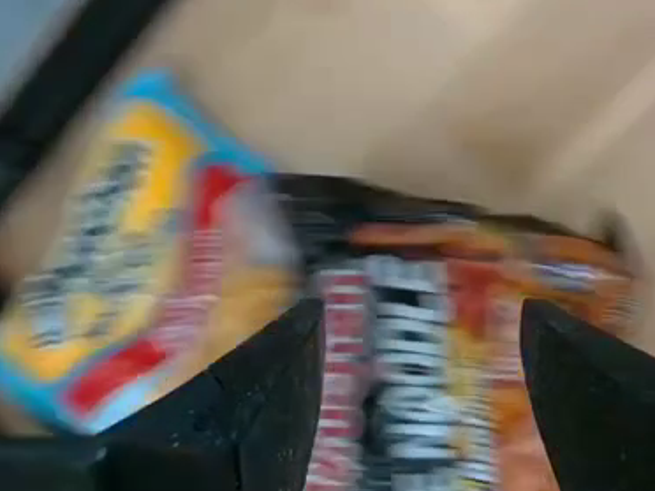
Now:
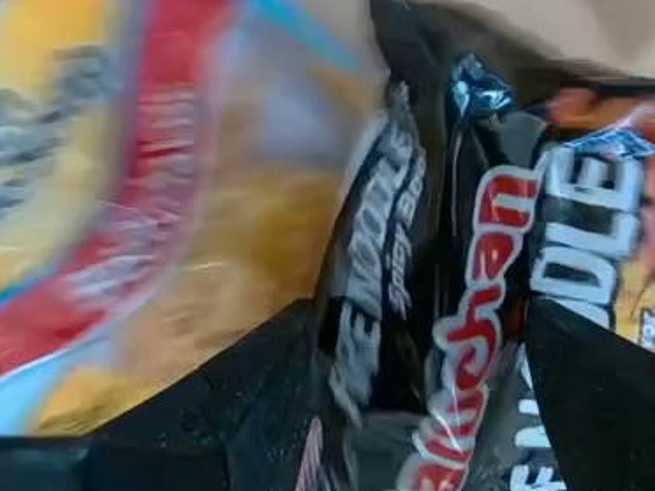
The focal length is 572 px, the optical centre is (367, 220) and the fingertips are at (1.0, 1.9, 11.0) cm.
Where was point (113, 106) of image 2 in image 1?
[183, 237]
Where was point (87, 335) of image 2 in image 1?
[167, 361]
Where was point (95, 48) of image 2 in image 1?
[176, 208]
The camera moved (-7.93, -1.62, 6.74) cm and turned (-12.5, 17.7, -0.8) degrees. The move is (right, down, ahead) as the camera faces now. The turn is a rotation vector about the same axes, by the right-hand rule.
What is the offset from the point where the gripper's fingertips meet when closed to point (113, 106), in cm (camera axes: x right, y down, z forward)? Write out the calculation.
Same point in image 1: (183, 237)
Lens distortion: small
Corrected for the turn = (183, 237) rotated by (12.5, -17.7, 0.8) degrees = (-48, 97)
Shift in x = -48 - 113 = -161 px
Pixels from centre = -48 - 367 = -415 px
Depth = (focal length · move right - pixels from centre · move ahead) / shift = (572 · (-7.93) - (-415) · 6.74) / (-161) = (-4535.96 - (-2797.1)) / (-161) = -1738.86 / (-161) = 10.8 cm
Right of the camera = (x - centre x) · depth / focal length = (113 - 367) · 10.8 / 572 = -4.8 cm
Down from the camera = (y - centre y) · depth / focal length = (106 - 220) · 10.8 / 572 = -2.2 cm
From the fingertips = (right, down, depth) - fingertips = (-4.8, -2.2, 10.8) - (1.0, 1.9, 11.0) = (-5.8, -4.1, -0.2) cm
If I closed now, would that point be between the fingertips? no
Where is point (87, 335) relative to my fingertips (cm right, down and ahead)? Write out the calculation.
Same point in image 1: (167, 361)
Lens distortion: small
Corrected for the turn = (167, 361) rotated by (12.5, -17.7, 0.8) degrees = (-54, 241)
Shift in x = -54 - 87 = -141 px
Pixels from centre = -54 - 367 = -421 px
Depth = (focal length · move right - pixels from centre · move ahead) / shift = (572 · (-7.93) - (-421) · 6.74) / (-141) = (-4535.96 - (-2837.54)) / (-141) = -1698.42 / (-141) = 12.0 cm
Right of the camera = (x - centre x) · depth / focal length = (87 - 367) · 12.0 / 572 = -5.9 cm
Down from the camera = (y - centre y) · depth / focal length = (335 - 220) · 12.0 / 572 = 2.4 cm
From the fingertips = (right, down, depth) - fingertips = (-5.9, 2.4, 12.0) - (1.0, 1.9, 11.0) = (-6.9, 0.5, 1.0) cm
If I closed now, would that point be between the fingertips? no
